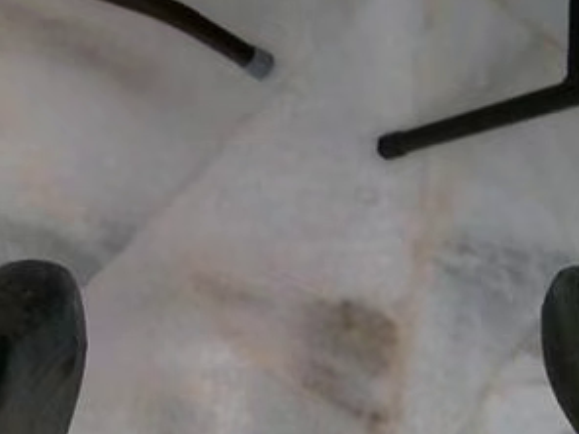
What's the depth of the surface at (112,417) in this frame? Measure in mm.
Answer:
approximately 664 millimeters
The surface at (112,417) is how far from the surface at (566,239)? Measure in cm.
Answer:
approximately 44.3 centimeters
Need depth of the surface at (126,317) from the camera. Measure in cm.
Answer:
approximately 68.5 centimeters
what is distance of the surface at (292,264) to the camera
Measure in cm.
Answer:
approximately 71.8 centimeters
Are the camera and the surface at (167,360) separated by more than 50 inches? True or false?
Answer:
false
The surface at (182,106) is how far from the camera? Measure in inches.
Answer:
approximately 29.1 inches
